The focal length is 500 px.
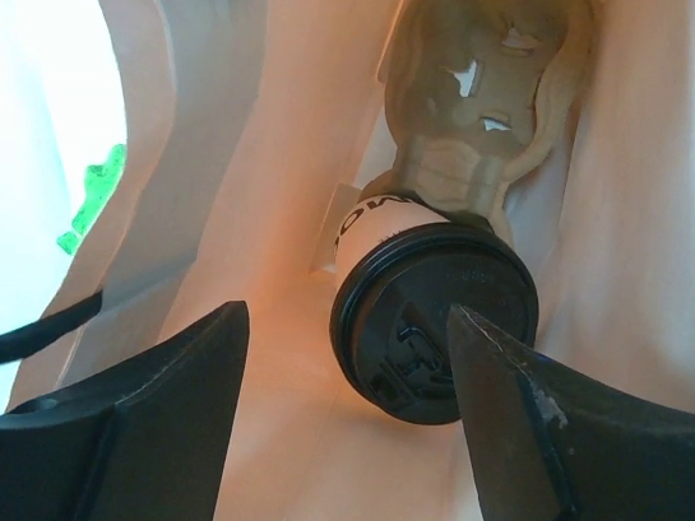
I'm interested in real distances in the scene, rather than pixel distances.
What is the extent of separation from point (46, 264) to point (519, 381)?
61.8 centimetres

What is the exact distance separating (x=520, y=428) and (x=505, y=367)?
1.3 centimetres

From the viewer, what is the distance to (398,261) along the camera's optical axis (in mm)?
190

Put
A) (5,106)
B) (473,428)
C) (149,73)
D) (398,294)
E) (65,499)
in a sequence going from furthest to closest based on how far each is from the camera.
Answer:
1. (5,106)
2. (398,294)
3. (473,428)
4. (149,73)
5. (65,499)

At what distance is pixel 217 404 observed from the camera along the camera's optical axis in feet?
0.391

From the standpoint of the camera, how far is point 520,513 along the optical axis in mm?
87

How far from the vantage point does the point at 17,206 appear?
21.97 inches

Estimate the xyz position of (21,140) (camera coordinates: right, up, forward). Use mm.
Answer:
(-374, 137, 568)

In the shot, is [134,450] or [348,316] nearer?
[134,450]

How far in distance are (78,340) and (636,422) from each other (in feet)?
0.338

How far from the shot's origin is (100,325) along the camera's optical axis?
0.110 metres

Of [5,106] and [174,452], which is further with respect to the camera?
[5,106]

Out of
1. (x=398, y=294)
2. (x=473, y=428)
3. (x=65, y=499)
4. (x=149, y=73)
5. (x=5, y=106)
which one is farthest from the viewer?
(x=5, y=106)

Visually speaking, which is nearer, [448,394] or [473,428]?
[473,428]

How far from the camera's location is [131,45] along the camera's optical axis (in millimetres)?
81

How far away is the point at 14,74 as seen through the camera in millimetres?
570

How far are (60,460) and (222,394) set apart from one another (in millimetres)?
69

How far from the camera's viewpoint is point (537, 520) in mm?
80

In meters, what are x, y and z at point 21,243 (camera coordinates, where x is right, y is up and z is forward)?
(-0.366, 0.019, 0.558)

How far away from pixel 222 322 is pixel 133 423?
0.051 meters

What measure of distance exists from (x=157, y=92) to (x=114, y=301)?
0.048 meters

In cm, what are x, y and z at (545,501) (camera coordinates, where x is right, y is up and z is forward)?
(3.0, -3.7, 7.6)

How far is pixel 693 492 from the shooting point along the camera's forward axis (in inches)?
1.90
